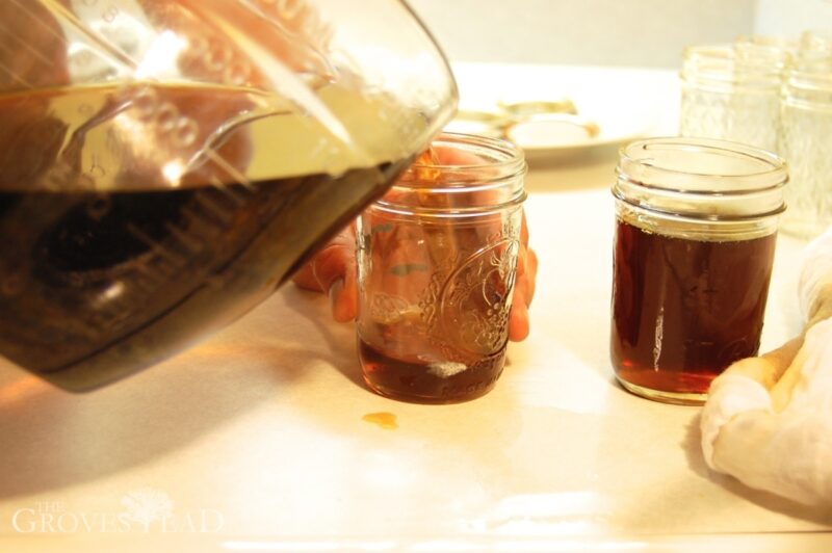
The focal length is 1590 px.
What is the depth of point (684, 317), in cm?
60.9
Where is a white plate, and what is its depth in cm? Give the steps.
Location: (585, 88)
Opposite edges: (460, 99), (676, 109)
Size in the image = √((676 - 460)² + (109 - 99)²) = 216 px
Physical size ≈ 15.6 cm
Depth = focal length × physical size / size in the image = 1590 × 15.6 / 216 = 114.8 cm
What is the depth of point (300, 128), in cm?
51.6
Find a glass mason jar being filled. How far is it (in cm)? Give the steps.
Location: (442, 272)
Opposite edges: (413, 399), (469, 135)
Size in the image = √((469 - 413)² + (399 - 135)²) = 270 px
Physical size ≈ 10.4 cm
Depth = focal length × physical size / size in the image = 1590 × 10.4 / 270 = 61.2 cm
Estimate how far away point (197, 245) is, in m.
0.505
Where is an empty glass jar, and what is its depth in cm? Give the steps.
Location: (732, 93)
Opposite edges: (681, 102), (780, 84)
Size in the image = √((780 - 681)² + (102 - 84)²) = 101 px
Physical size ≈ 5.9 cm
Depth = focal length × physical size / size in the image = 1590 × 5.9 / 101 = 92.9 cm
